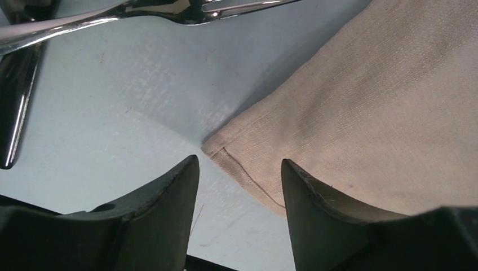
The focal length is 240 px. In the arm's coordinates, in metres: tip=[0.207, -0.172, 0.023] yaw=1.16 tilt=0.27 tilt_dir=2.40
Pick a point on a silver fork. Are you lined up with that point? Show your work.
Silver fork: pixel (185, 11)
Where the gripper would land: (235, 147)
Error right in the picture ≈ -0.022 m
Error up in the picture ≈ 0.084 m
Picture right, in the arm's axes = (cos(yaw), sin(yaw)) = (cos(1.16), sin(1.16)) = (0.399, 0.917)
Picture up, in the arm's axes = (-sin(yaw), cos(yaw)) = (-0.917, 0.399)
Move = error right · picture right + error up · picture up = -0.022 · (0.399, 0.917) + 0.084 · (-0.917, 0.399) = (-0.086, 0.013) m
Goal = tip + move = (0.207, -0.172) + (-0.086, 0.013) = (0.121, -0.159) m
Length of the move = √((-0.086)² + 0.013²) = 0.087 m
Lined up (within 0.02 m)? 0.087 ≥ 0.02, so no
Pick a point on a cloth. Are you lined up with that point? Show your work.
Cloth: pixel (369, 117)
Where the gripper would land: (235, 147)
Error right in the picture ≈ 0.087 m
Error up in the picture ≈ 0.020 m
Picture right, in the arm's axes = (cos(yaw), sin(yaw)) = (cos(1.16), sin(1.16)) = (0.399, 0.917)
Picture up, in the arm's axes = (-sin(yaw), cos(yaw)) = (-0.917, 0.399)
Move = error right · picture right + error up · picture up = 0.087 · (0.399, 0.917) + 0.020 · (-0.917, 0.399) = (0.016, 0.088) m
Goal = tip + move = (0.207, -0.172) + (0.016, 0.088) = (0.223, -0.084) m
Length of the move = √(0.016² + 0.088²) = 0.089 m
Lined up (within 0.02 m)? 0.089 ≥ 0.02, so no
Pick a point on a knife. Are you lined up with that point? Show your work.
Knife: pixel (22, 81)
Where the gripper would land: (235, 147)
Error right in the picture ≈ -0.109 m
Error up in the picture ≈ 0.053 m
Picture right, in the arm's axes = (cos(yaw), sin(yaw)) = (cos(1.16), sin(1.16)) = (0.399, 0.917)
Picture up, in the arm's axes = (-sin(yaw), cos(yaw)) = (-0.917, 0.399)
Move = error right · picture right + error up · picture up = -0.109 · (0.399, 0.917) + 0.053 · (-0.917, 0.399) = (-0.092, -0.079) m
Goal = tip + move = (0.207, -0.172) + (-0.092, -0.079) = (0.115, -0.251) m
Length of the move = √((-0.092)² + (-0.079)²) = 0.121 m
Lined up (within 0.02 m)? 0.121 ≥ 0.02, so no
